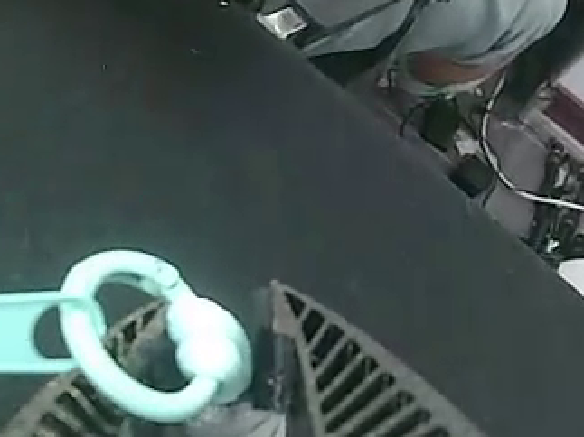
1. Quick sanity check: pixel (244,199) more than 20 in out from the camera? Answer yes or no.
No.
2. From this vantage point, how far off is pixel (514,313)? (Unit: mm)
338 mm.
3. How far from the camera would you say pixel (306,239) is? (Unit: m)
0.310 m.
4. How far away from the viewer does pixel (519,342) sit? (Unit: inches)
13.1 in.
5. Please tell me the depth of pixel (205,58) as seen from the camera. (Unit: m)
0.330 m.
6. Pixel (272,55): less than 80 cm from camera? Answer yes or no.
Yes.
